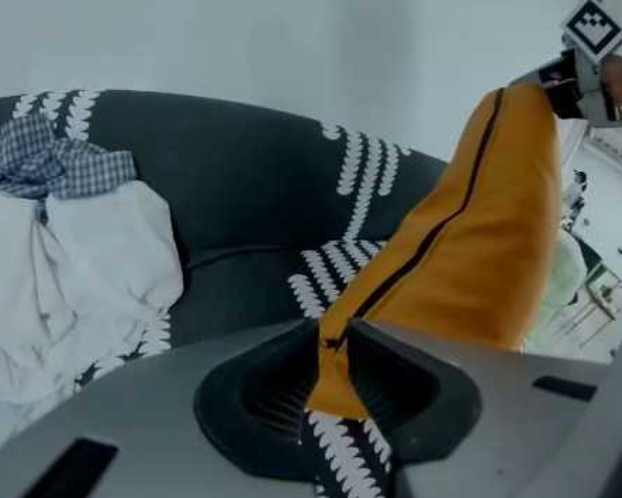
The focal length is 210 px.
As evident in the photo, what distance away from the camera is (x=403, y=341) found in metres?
0.079

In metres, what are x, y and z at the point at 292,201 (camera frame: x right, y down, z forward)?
(-0.042, -0.102, 0.453)

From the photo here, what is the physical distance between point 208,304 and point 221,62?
43.3 cm

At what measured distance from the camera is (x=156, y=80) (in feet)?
0.879

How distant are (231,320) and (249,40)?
0.497 m

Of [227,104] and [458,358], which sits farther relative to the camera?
[227,104]

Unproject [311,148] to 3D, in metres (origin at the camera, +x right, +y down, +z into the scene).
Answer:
(-0.001, -0.207, 0.406)

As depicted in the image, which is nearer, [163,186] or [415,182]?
[163,186]

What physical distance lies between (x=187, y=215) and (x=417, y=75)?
0.665 m

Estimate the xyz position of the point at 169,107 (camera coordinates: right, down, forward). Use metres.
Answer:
(-0.245, -0.225, 0.276)

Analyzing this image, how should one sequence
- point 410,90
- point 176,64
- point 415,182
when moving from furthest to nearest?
point 415,182, point 410,90, point 176,64

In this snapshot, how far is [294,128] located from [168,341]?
0.426 metres

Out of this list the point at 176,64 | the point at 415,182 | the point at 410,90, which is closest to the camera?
the point at 176,64

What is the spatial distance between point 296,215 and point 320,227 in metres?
0.075

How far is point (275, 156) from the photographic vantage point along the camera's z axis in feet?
1.260

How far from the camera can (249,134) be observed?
0.347m

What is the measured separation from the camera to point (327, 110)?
425 mm

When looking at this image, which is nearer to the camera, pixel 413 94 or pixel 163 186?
pixel 163 186

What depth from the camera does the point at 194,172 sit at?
0.335m

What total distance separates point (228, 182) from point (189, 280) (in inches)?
7.62

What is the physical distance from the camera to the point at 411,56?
37.5 centimetres

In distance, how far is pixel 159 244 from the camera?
11.87 inches

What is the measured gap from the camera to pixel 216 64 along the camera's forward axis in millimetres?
287
